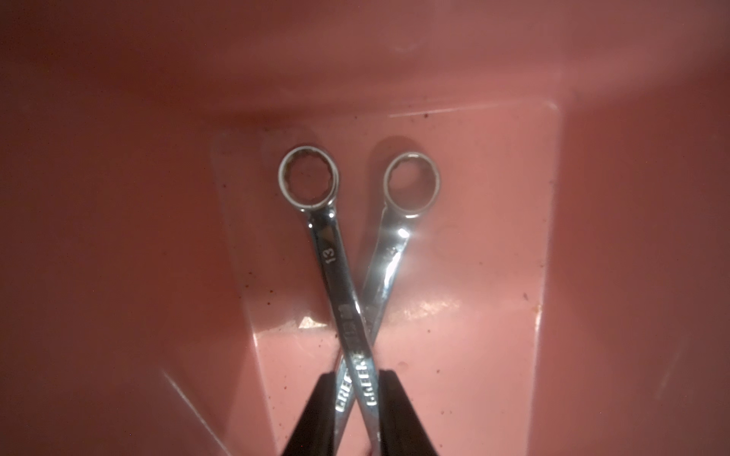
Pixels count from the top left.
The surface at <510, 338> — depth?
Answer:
12.0 centimetres
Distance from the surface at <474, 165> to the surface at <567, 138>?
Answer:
3.6 centimetres
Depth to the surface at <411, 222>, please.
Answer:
10.5 centimetres
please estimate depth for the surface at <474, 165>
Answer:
9.9 centimetres
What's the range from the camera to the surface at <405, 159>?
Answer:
9.7 centimetres
